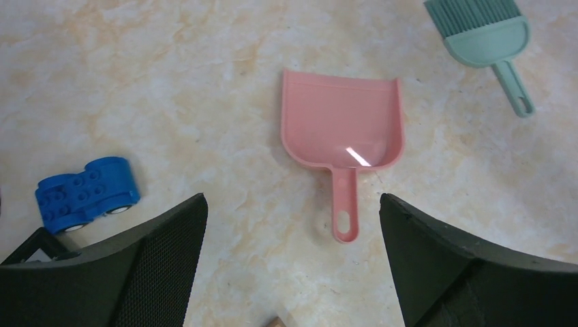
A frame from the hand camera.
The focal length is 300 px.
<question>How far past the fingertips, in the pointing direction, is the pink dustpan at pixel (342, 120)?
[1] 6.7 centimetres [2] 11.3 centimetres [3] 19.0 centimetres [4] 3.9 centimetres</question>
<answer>[3]</answer>
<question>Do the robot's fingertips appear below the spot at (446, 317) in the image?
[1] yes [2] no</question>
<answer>[2]</answer>
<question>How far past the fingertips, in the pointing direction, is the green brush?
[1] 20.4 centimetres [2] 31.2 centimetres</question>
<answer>[2]</answer>
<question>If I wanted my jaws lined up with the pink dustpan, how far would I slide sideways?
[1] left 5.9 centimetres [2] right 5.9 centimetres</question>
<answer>[2]</answer>
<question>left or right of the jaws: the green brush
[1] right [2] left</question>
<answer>[1]</answer>
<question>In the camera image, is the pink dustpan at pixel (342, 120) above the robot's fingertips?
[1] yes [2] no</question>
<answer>[1]</answer>
